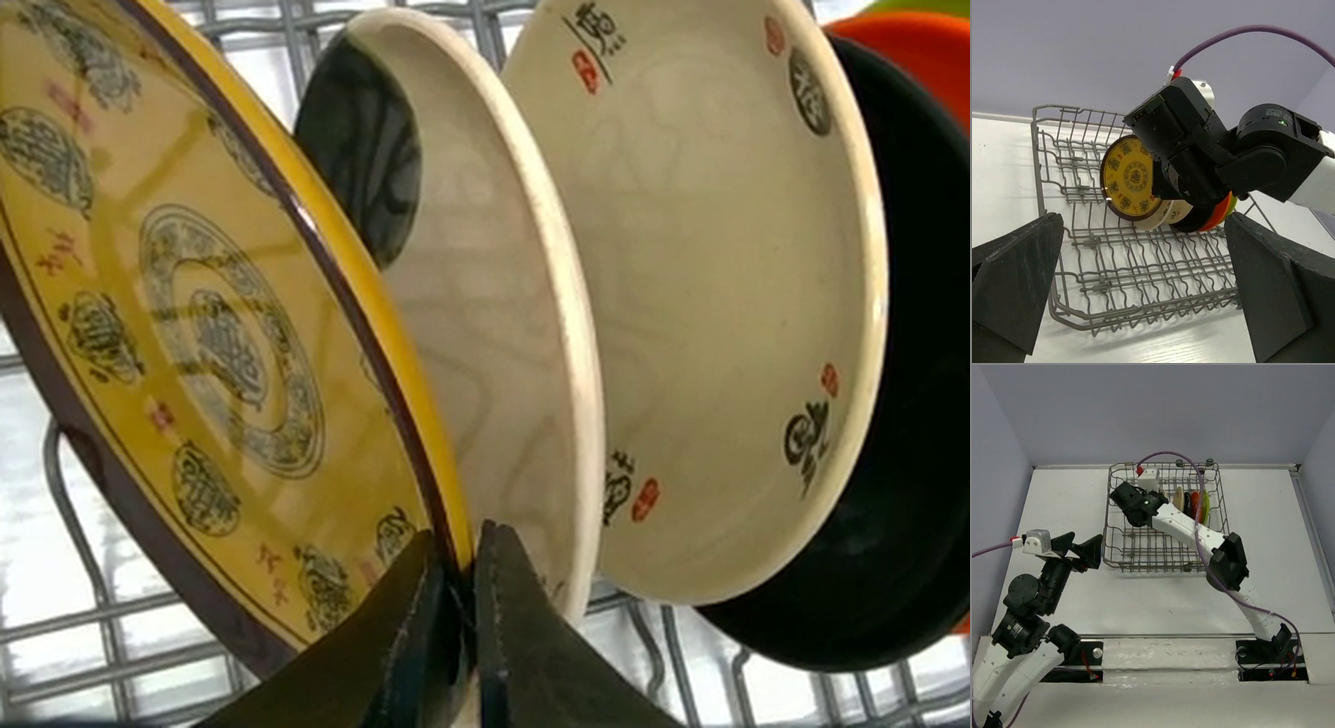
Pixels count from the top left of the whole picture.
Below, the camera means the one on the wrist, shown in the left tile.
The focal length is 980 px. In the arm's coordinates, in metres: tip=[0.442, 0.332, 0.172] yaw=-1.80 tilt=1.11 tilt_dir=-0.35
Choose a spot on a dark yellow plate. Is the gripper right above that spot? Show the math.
Dark yellow plate: at (175, 291)
Spot straight below the gripper: (467, 549)
Gap right in the image ~ -0.049 m
Gap up in the image ~ 0.050 m
Image right, in the arm's axes = (cos(yaw), sin(yaw)) = (cos(-1.80), sin(-1.80)) = (-0.227, -0.974)
Image up, in the arm's axes = (-sin(yaw), cos(yaw)) = (0.974, -0.227)
Move = gap right * image right + gap up * image up = -0.049 * (-0.227, -0.974) + 0.050 * (0.974, -0.227) = (0.060, 0.036) m
Goal = tip + move = (0.442, 0.332) + (0.060, 0.036) = (0.502, 0.368) m
Distance to move = sqrt(0.060**2 + 0.036**2) = 0.070 m
Lined up (within 0.02 m)? 0.070 >= 0.02, so no
